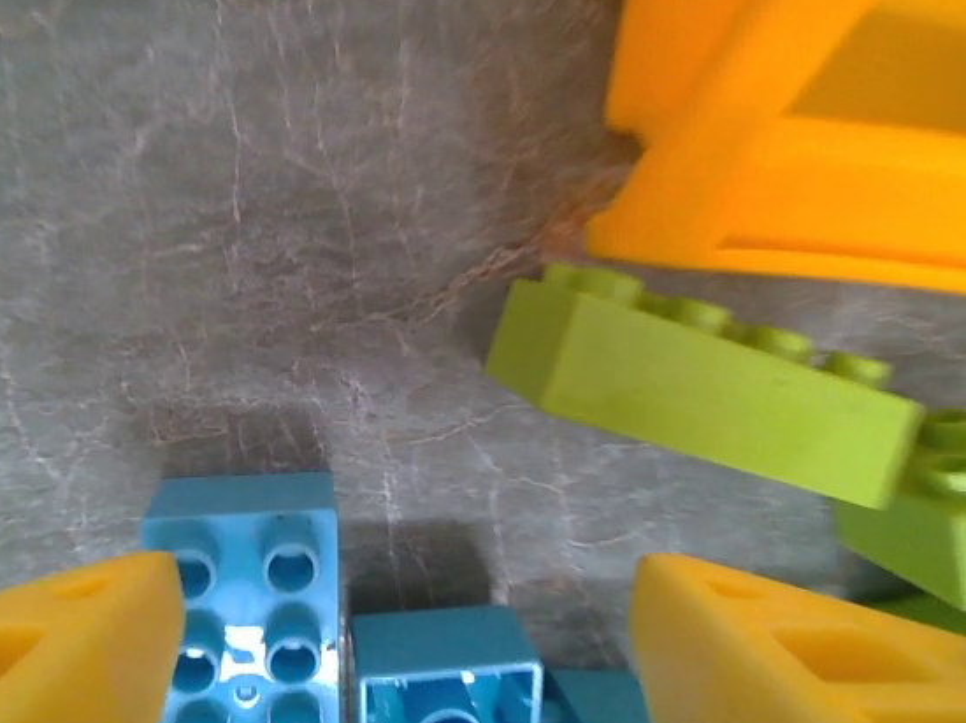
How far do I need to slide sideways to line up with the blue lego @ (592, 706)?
Right: 3.7 cm.
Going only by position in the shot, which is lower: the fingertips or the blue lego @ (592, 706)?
The blue lego @ (592, 706).
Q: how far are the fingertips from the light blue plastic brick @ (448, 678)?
About 3.9 cm.
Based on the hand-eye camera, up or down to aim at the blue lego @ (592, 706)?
Down.
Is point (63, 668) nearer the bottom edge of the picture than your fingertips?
Yes.
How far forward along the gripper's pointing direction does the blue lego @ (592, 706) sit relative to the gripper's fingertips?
About 2.1 cm.
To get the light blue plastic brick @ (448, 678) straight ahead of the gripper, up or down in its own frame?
Down.
